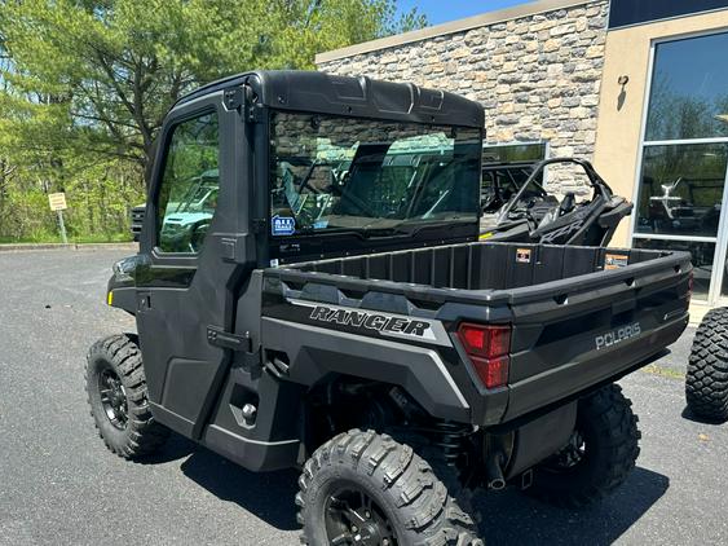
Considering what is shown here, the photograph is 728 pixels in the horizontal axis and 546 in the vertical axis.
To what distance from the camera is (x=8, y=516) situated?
3060mm

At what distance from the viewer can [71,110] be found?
1574 cm

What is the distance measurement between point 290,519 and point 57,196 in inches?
611

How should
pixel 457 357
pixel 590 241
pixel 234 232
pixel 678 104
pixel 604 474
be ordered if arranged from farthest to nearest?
pixel 678 104 > pixel 590 241 > pixel 604 474 > pixel 234 232 > pixel 457 357

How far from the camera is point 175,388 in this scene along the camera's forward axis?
3.08m

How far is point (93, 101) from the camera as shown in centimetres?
1576

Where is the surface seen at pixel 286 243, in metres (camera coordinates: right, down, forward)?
(-0.38, -0.14, 2.73)

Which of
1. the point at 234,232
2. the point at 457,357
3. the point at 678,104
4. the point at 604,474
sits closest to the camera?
the point at 457,357

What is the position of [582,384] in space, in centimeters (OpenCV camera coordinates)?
(88, 45, 231)

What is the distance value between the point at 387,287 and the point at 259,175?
0.86 meters

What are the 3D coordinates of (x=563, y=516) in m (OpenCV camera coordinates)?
(1.11, 1.36, 3.19)

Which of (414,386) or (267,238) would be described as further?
(267,238)

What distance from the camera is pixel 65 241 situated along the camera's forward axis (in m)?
17.2

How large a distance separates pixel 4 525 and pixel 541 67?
9997 millimetres

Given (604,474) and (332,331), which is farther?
(604,474)

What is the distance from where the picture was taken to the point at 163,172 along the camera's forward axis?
309 centimetres

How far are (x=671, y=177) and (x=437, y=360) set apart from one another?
839 centimetres

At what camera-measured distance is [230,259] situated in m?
2.61

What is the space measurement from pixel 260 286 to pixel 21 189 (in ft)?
74.2

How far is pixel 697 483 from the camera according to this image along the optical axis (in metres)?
3.58

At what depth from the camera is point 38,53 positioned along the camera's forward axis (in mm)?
13979

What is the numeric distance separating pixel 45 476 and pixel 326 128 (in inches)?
110

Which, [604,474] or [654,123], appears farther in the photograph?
[654,123]
